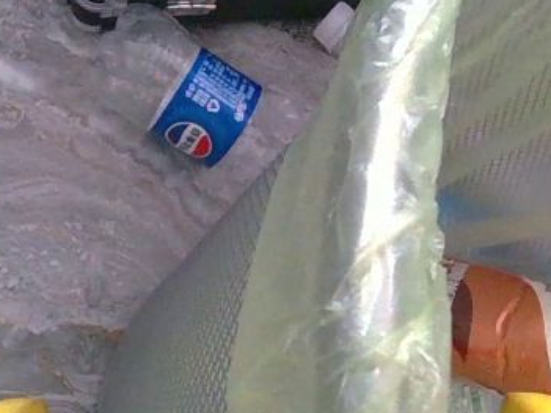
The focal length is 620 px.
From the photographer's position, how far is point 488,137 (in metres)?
0.24

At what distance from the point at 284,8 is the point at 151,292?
0.21 m

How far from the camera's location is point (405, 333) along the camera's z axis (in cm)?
6.9

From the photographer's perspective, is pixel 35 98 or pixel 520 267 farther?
pixel 35 98

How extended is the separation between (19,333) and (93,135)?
11.7 cm

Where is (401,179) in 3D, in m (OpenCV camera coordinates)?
(0.015, -0.003, 0.076)

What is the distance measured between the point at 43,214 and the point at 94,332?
0.07 m

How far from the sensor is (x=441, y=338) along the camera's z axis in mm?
70

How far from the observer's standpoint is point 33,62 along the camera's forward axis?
0.35m

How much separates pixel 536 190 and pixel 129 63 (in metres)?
0.21

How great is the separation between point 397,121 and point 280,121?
13.23 inches

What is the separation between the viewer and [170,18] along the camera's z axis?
336 mm

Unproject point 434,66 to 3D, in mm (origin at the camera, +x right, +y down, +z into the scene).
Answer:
(21, -19, 82)

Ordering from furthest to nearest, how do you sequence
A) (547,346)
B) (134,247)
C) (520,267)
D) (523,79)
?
(134,247) > (520,267) > (547,346) > (523,79)

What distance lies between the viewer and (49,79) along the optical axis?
350mm

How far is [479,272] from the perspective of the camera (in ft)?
0.94

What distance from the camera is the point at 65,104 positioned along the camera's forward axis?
0.35 meters

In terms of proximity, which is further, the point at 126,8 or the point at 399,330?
the point at 126,8

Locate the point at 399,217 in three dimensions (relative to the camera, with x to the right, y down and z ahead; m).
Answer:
(0.015, 0.001, 0.074)

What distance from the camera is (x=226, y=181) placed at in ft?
1.25

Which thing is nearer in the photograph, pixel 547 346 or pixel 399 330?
pixel 399 330

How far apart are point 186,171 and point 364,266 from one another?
0.31 metres

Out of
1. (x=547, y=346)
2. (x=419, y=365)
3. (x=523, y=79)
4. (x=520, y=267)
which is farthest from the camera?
(x=520, y=267)
